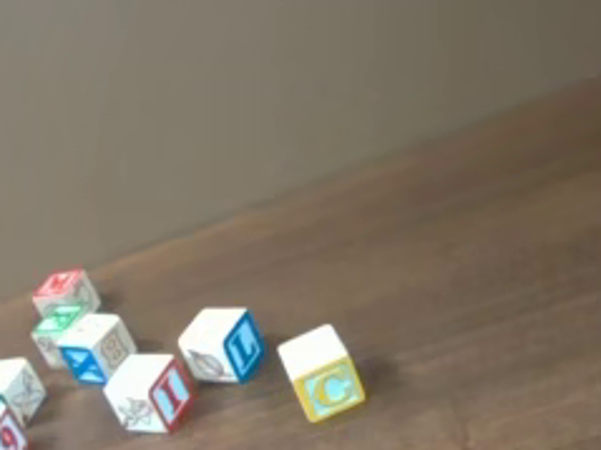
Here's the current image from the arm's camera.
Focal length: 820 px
Input: How wide does the larger-looking cube at pixel (315, 360) measure (cm)?
Output: 3.0 cm
Input: The larger-looking cube at pixel (315, 360) — depth (cm)?
Output: 38.6 cm
